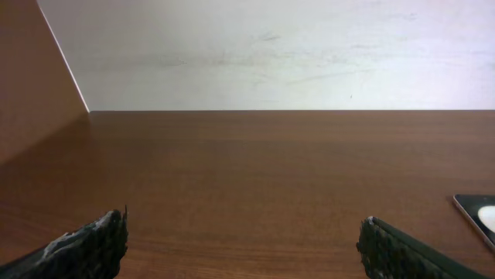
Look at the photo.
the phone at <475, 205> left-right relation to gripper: Right
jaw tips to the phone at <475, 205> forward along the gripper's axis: 18 cm
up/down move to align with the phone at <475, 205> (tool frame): Down by 14 cm
